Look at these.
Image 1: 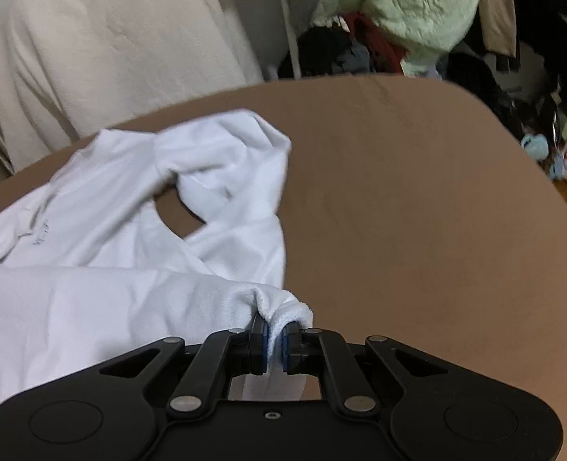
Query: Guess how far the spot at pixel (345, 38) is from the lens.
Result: 62.9 centimetres
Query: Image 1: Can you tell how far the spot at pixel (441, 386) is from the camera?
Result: 5.6 centimetres
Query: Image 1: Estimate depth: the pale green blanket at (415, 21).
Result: 54.2 centimetres
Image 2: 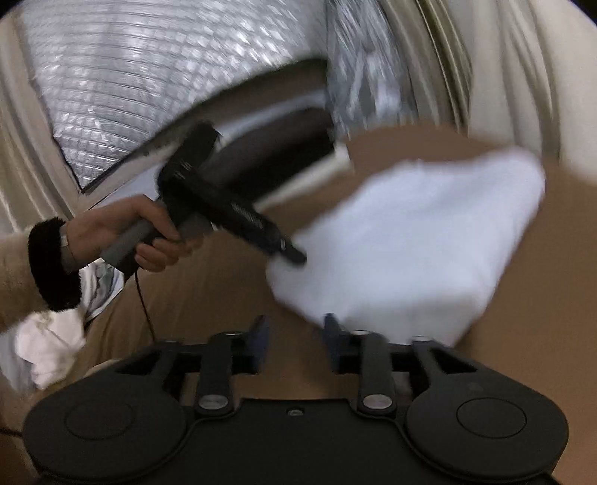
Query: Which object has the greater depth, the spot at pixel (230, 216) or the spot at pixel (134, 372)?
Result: The spot at pixel (230, 216)
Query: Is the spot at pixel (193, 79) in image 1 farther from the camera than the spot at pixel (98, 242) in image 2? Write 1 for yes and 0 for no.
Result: 1
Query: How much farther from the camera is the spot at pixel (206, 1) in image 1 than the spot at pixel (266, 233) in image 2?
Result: 27.3 centimetres
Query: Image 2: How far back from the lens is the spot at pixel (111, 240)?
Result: 23.4 centimetres
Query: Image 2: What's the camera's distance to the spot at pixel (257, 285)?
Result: 31.0 centimetres
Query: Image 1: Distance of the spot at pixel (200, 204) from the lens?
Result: 27.9 centimetres
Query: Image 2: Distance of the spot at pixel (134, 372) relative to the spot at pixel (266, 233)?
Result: 16.6 centimetres
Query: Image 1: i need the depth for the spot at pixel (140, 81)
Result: 57.0 centimetres
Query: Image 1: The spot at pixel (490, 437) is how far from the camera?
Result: 3.6 centimetres
